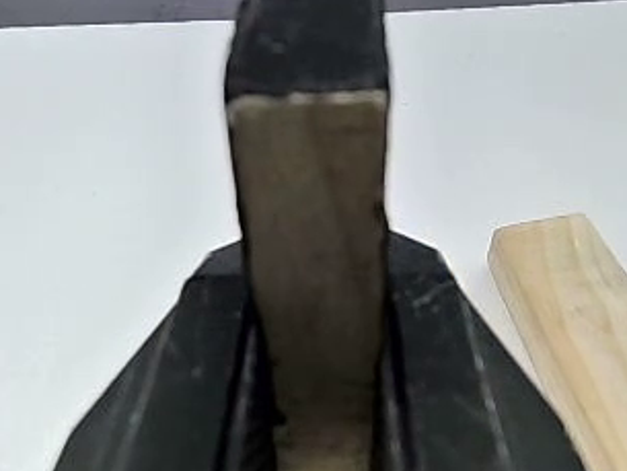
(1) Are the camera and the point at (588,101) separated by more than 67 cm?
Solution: Nope.
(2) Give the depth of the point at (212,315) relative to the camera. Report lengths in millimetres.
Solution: 70
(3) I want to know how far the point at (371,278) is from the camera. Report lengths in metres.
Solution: 0.062
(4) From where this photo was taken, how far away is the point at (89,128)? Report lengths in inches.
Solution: 11.5
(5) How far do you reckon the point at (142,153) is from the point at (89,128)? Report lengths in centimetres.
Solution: 3.6
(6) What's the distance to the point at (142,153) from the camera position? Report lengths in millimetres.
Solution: 274
